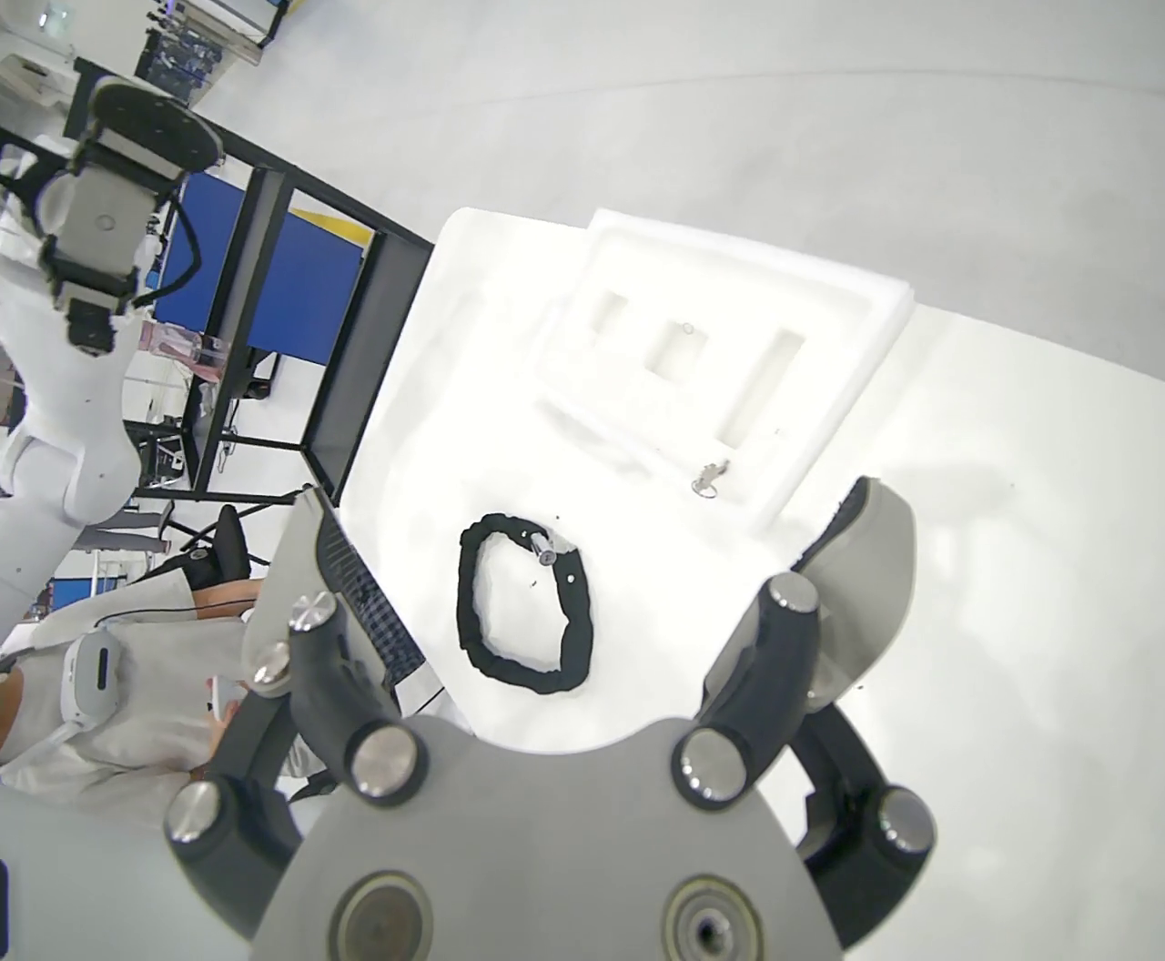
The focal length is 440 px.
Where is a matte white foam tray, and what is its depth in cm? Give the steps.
Position in the image: (697, 348)
Edges: (642, 464), (764, 244)
Apparent span = sqrt((764 - 642)^2 + (464 - 244)^2) = 252 px
Actual span: about 20.7 cm
Depth = focal length * actual span / apparent span = 440 * 20.7 / 252 = 36.1 cm
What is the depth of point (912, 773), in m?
0.272
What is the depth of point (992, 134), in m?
0.726
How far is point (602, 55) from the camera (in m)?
1.382
